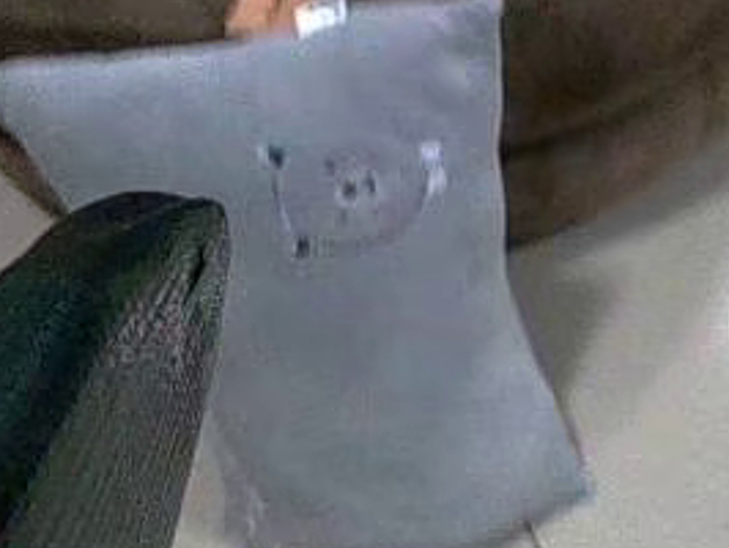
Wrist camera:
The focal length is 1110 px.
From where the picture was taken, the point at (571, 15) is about 64 cm away.
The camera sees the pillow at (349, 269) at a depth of 60 cm.
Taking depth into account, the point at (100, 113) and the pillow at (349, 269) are 15 cm apart.
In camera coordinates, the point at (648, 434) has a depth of 81 cm.
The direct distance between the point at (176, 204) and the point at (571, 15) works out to 58 cm.
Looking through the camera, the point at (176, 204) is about 10 cm away.
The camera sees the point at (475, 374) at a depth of 68 cm.
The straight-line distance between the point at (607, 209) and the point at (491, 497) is 26 cm.
